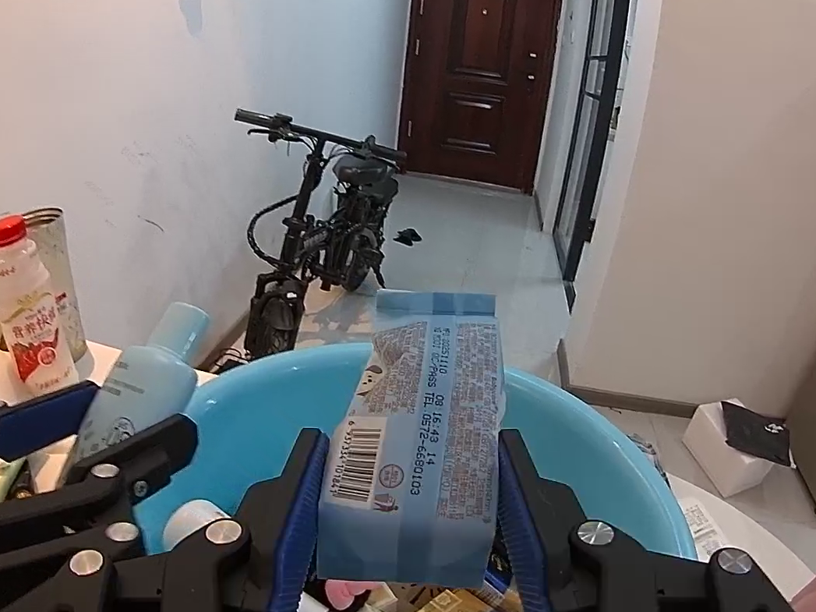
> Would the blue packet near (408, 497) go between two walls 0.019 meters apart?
No
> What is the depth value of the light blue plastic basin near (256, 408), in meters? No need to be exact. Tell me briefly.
The depth of the light blue plastic basin near (256, 408) is 0.29 meters.
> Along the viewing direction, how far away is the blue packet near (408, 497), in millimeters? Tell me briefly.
Looking through the camera, the blue packet near (408, 497) is about 102 millimeters away.
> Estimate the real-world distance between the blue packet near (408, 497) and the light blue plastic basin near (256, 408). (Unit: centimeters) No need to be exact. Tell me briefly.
Straight-line distance, the blue packet near (408, 497) to the light blue plastic basin near (256, 408): 21 centimeters.
